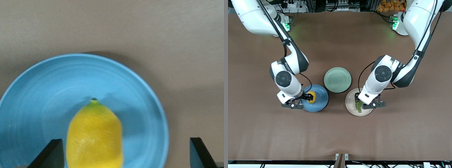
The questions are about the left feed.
the lemon near (95, 146) depth value (cm) ... 20.9
distance from fingertips to the blue plate near (29, 94) (cm) ... 14.9
the lemon near (95, 146) left or right of hand ... left
the lemon near (95, 146) above/below tool axis (wrist cam) (cm; count down as positive) ... 2.7
